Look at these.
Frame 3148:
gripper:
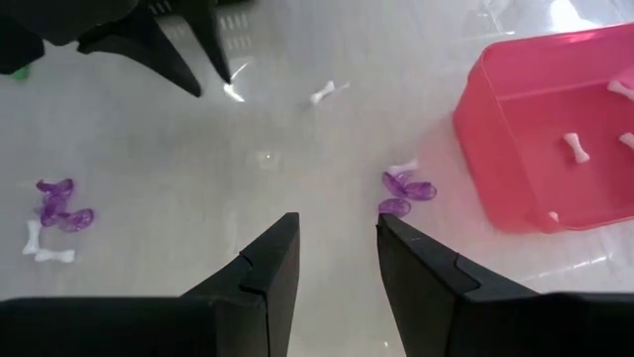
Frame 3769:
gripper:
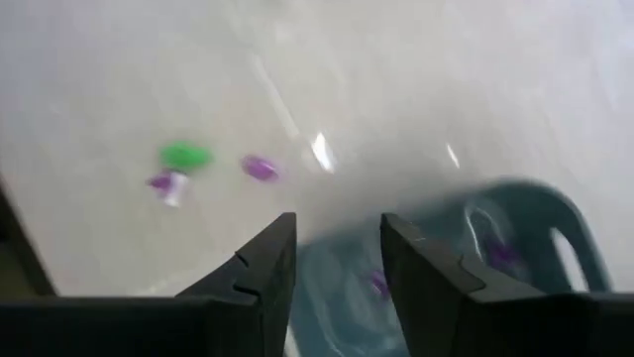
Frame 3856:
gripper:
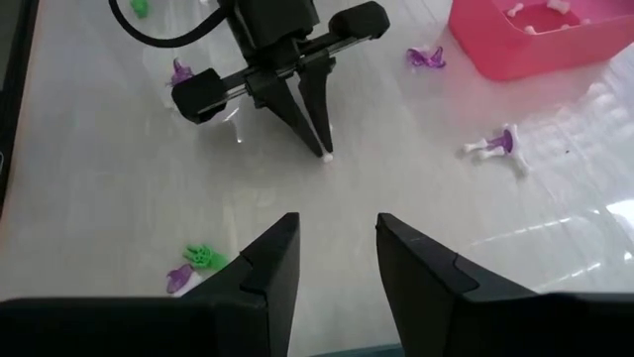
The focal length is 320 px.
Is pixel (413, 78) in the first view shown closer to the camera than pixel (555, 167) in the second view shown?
No

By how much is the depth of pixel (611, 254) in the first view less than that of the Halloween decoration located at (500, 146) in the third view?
7.1 centimeters

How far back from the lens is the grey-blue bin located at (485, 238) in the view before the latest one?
19.2 centimeters

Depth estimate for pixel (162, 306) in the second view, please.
3.5 centimeters

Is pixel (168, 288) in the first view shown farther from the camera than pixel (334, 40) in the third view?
No

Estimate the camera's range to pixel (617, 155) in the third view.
30.2 centimeters

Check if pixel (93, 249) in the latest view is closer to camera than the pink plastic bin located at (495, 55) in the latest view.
Yes

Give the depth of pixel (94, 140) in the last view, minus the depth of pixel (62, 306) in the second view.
26.9 centimeters

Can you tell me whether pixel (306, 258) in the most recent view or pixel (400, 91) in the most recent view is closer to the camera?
Pixel (306, 258) in the most recent view

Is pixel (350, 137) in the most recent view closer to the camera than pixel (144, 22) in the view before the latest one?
No

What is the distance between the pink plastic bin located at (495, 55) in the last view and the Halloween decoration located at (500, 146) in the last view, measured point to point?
9.5 centimeters

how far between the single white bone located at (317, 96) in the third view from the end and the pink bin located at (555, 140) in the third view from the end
19.6 centimeters

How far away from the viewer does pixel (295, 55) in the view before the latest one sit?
21.3 centimeters

